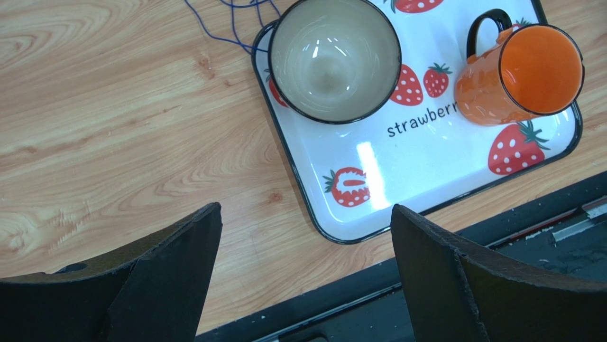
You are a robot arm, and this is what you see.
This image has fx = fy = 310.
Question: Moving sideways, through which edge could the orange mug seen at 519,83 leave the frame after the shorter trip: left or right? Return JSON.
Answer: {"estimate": "right"}

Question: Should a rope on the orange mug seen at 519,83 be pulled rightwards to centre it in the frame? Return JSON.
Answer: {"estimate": "no"}

